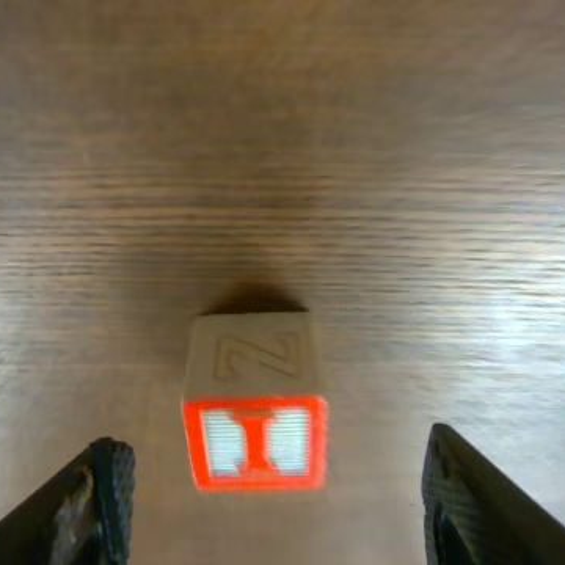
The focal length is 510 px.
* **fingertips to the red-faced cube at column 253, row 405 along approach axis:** 1.4 cm
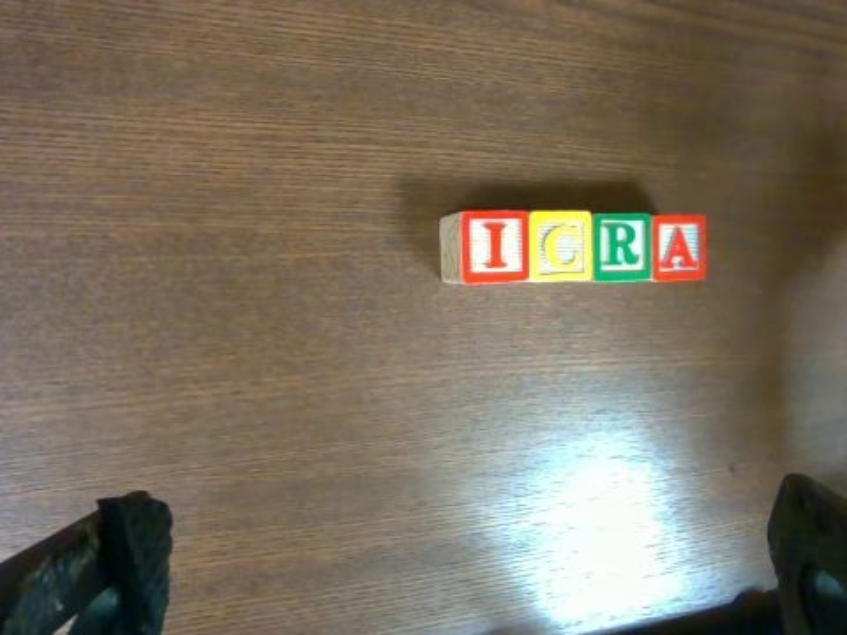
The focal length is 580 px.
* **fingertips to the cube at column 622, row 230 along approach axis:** 17.6 cm
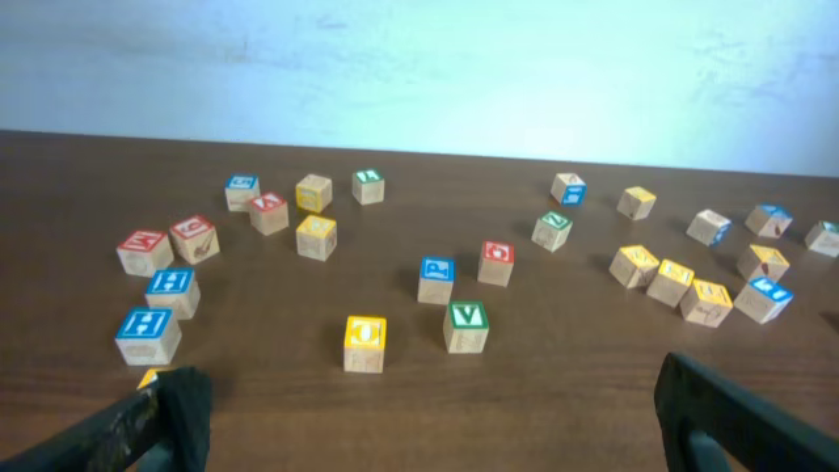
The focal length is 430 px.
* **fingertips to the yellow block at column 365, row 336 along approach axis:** 19.2 cm
